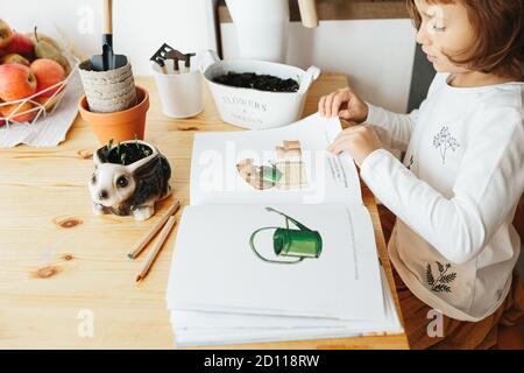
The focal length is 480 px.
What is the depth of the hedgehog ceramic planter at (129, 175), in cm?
66.8
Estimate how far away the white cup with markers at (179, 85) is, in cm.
91.0
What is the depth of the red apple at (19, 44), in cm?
93.3
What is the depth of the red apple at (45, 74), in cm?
91.2
